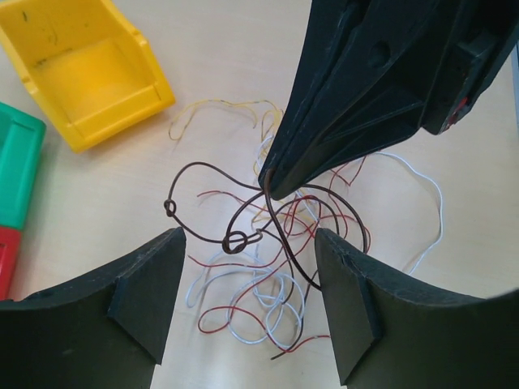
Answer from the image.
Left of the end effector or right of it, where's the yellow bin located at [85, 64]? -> That's left.
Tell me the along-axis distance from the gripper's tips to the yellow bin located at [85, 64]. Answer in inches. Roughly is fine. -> Still 12 inches.
